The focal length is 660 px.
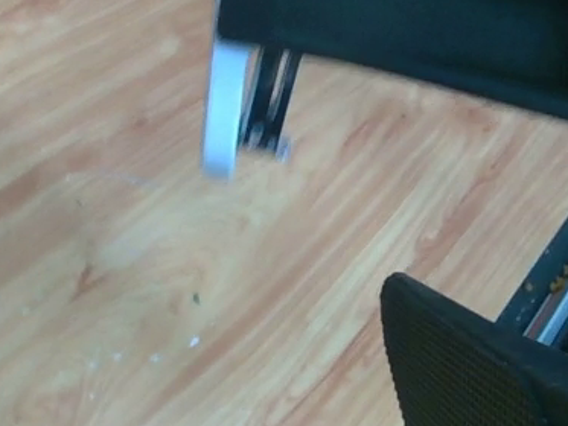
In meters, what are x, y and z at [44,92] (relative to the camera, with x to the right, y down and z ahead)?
(-0.145, -0.073, 0.382)

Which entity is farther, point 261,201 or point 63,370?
point 261,201

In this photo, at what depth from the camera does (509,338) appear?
0.109 meters

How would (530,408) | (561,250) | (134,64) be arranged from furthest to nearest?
(561,250) > (134,64) > (530,408)

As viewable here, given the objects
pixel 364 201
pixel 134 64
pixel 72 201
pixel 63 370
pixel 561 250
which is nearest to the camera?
pixel 63 370

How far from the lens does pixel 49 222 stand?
0.355 meters

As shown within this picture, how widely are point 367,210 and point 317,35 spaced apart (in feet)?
1.104

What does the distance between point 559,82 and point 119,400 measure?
276mm

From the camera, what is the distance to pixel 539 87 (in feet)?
0.459

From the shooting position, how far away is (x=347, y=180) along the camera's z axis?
1.555ft

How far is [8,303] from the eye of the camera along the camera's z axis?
1.079 feet

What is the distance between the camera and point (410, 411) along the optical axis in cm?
13.5

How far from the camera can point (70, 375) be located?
1.092ft

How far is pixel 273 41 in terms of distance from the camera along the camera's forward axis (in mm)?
144

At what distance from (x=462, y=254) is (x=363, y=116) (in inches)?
4.89

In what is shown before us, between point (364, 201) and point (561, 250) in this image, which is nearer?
point (364, 201)

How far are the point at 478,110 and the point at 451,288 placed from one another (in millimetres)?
169

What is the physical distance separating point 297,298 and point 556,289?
0.235m

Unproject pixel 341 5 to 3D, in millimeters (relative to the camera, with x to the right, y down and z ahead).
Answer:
(12, -43, 140)

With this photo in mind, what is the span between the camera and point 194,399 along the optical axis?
363 millimetres

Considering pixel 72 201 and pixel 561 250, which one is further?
pixel 561 250

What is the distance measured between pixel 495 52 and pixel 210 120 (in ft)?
0.219

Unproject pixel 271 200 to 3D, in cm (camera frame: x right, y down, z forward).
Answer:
(-1.0, -0.9, 43.6)
